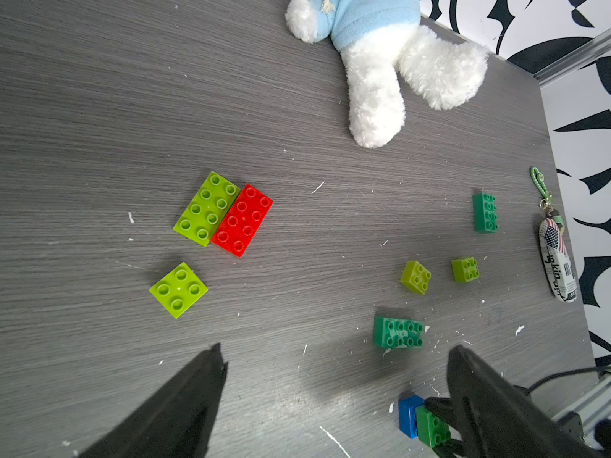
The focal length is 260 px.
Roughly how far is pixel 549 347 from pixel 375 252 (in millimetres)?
449

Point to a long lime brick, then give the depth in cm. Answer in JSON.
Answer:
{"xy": [207, 208], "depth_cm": 25.4}

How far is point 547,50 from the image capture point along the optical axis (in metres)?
0.57

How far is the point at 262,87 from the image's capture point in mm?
306

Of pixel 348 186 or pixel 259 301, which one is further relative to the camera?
pixel 348 186

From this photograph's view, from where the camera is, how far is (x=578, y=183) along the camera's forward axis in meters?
0.59

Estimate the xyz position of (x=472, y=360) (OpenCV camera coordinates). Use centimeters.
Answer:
(5.3, 3.9, 7.8)

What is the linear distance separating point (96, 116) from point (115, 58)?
0.189ft

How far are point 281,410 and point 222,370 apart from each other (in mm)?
201

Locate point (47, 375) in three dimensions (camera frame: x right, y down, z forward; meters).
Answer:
(-0.185, 0.099, 0.210)

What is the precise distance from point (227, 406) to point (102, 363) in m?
0.10

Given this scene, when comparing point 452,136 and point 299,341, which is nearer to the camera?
point 299,341

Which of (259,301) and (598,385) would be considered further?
(598,385)

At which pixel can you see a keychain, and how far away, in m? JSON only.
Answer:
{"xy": [555, 254], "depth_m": 0.473}

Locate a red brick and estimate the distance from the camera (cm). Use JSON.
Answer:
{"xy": [241, 220], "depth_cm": 25.7}

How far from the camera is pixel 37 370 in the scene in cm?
20.8

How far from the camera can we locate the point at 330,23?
12.23 inches

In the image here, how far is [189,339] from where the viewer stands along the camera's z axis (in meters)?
0.24

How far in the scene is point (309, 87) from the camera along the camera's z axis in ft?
1.08

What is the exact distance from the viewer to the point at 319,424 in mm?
277
